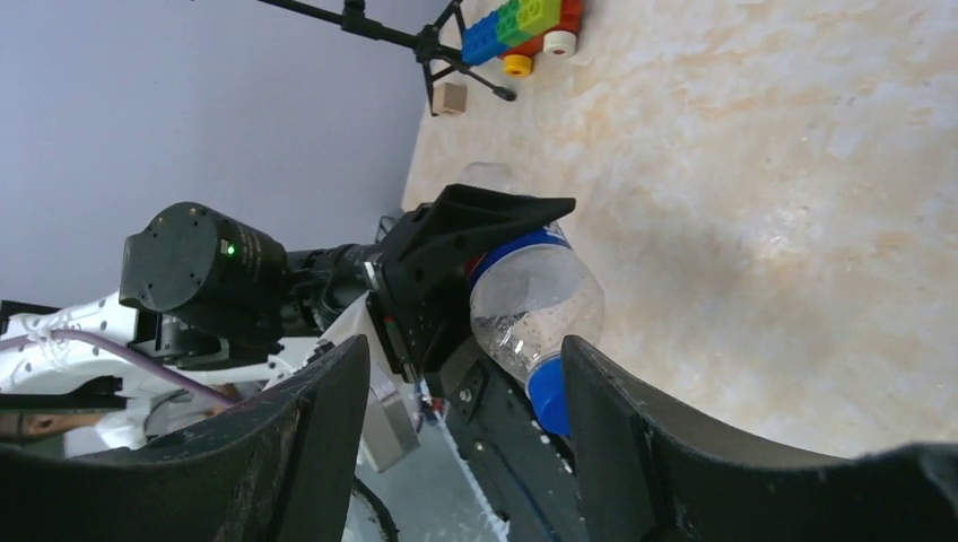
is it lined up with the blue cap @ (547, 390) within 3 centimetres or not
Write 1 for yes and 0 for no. 0
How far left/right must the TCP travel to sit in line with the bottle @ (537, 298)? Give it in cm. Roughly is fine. Right 3 centimetres.
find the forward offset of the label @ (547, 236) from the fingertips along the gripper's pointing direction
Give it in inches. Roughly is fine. 4 inches.
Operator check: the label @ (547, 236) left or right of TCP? Right.
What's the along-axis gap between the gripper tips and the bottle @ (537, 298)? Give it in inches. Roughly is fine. 2 inches.
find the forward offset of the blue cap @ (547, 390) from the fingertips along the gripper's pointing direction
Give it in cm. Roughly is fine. 1 centimetre.
